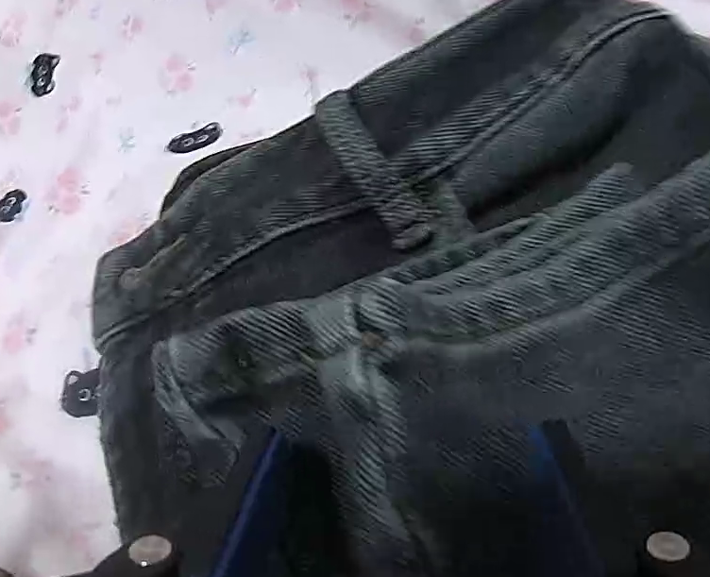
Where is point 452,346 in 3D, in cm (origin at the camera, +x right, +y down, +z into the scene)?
(2.0, 1.2, 11.7)

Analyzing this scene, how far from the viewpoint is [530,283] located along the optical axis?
116mm

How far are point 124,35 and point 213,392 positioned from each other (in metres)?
0.21

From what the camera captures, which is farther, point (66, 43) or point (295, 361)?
point (66, 43)

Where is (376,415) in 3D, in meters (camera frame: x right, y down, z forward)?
(0.004, 0.025, 0.115)

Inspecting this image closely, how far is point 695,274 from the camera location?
0.11m

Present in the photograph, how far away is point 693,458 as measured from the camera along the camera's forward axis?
0.10 m

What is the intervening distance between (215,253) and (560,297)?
0.279 feet

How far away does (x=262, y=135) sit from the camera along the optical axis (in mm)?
235

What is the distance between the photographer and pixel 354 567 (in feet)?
0.36

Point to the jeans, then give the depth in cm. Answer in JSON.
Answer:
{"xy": [612, 239], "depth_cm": 11.2}

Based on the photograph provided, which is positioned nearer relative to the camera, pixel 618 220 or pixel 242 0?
pixel 618 220

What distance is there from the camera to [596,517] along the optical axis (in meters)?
0.08

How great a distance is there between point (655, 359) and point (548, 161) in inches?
2.10

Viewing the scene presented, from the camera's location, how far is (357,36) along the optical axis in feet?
0.74

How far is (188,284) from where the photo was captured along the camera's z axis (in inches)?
5.80

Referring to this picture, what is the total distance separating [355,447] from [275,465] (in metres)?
0.02
